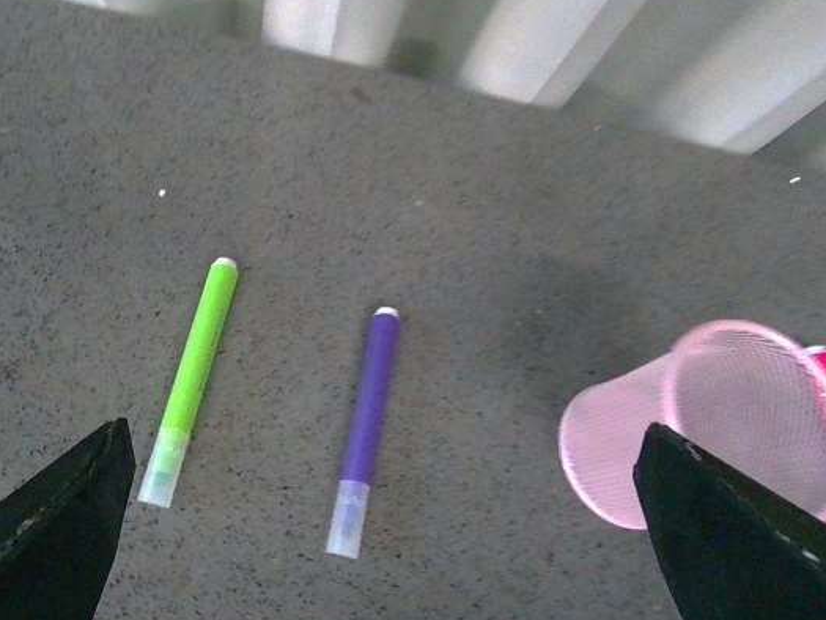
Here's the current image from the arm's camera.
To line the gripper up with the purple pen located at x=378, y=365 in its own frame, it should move 2.2 cm to the right and 12.3 cm down.
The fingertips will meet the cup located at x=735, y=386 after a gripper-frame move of 19.4 cm to the right, 11.3 cm down and 16.9 cm forward.
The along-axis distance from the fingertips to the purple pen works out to 20.2 cm.
